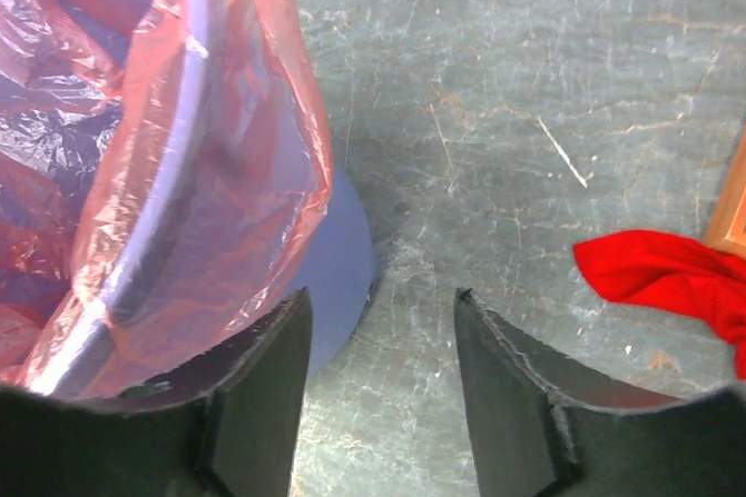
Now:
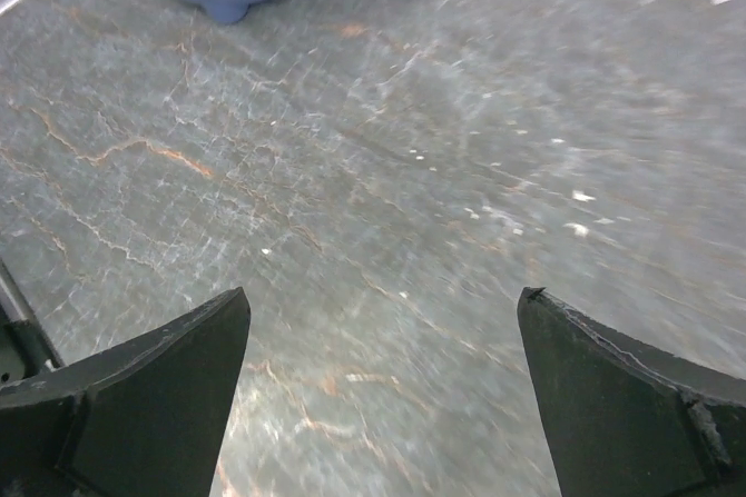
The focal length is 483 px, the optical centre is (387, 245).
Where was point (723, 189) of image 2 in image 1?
[389, 64]
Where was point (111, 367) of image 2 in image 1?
on the gripper
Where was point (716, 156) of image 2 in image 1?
[379, 43]
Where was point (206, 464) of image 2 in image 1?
on the gripper
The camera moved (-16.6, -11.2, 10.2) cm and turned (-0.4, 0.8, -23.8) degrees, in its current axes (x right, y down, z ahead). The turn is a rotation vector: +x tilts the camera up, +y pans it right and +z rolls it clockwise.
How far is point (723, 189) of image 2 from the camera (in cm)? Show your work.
In image 1: (389, 64)
Lens distortion: small
Corrected for the turn = (389, 64) rotated by (0.4, -0.8, 23.8) degrees = (456, 75)
Parallax in x = 456 - 723 = -267 px
Pixels from centre = 456 - 387 = 69 px
Depth = (focal length * move right - pixels from centre * move ahead) / parallax = (483 * (-16.6) - 69 * 10.2) / (-267) = (-8017.8 - 703.8) / (-267) = -8721.6 / (-267) = 32.7 cm
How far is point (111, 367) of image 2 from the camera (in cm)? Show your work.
In image 1: it moves with the camera, so can't triangulate
Depth ~ 8.6 cm
